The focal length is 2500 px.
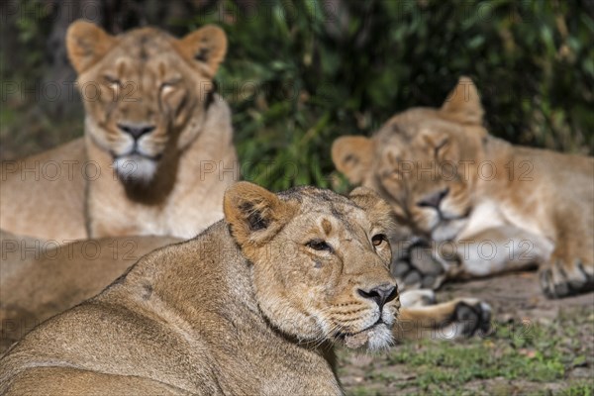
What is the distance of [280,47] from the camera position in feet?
65.1

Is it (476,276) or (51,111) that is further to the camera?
(51,111)

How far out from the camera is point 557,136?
64.4 ft

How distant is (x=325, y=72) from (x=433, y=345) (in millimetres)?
6667

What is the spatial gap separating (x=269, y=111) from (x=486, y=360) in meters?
7.00

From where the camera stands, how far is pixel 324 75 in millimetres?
19766

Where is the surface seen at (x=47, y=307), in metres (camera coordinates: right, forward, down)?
(-1.19, 11.92, 0.52)

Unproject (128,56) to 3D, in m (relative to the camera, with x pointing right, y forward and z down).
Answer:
(-0.98, 14.55, -0.82)

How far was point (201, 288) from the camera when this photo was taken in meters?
9.21

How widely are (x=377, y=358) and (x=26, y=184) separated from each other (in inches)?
161

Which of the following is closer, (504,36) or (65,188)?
(65,188)

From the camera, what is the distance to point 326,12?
19.8 m

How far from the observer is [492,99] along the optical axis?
1980cm

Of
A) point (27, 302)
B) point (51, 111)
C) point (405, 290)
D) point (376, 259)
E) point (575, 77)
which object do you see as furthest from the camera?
point (51, 111)

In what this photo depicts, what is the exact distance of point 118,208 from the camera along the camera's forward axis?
15023mm

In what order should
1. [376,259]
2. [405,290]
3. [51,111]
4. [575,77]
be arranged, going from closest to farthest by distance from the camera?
[376,259] → [405,290] → [575,77] → [51,111]

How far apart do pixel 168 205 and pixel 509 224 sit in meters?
2.21

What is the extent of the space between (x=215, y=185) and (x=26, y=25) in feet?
43.0

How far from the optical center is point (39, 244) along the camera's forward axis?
44.4 ft

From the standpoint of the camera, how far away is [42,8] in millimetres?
27078

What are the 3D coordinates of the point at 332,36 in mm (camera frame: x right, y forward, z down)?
(280, 19906, -1289)

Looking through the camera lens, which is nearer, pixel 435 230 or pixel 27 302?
pixel 27 302

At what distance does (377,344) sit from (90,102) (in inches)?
246
